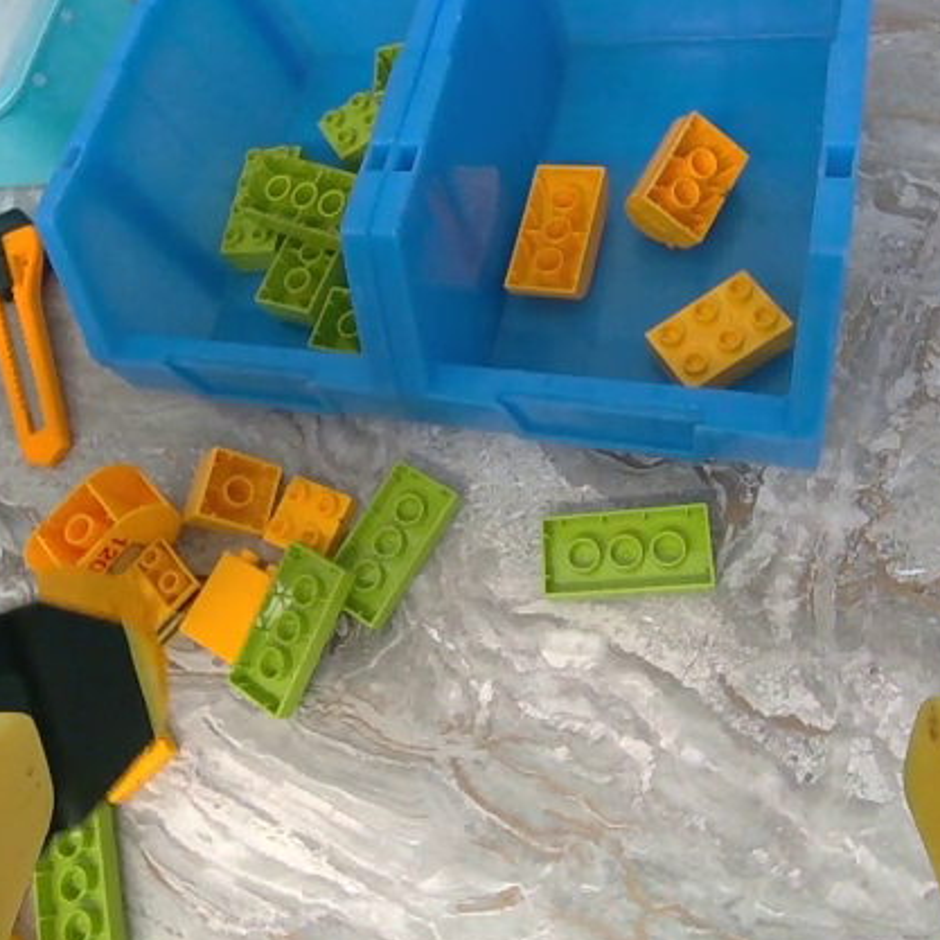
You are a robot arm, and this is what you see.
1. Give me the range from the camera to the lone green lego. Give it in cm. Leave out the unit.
33.7
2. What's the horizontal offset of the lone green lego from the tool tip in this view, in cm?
right by 6.0
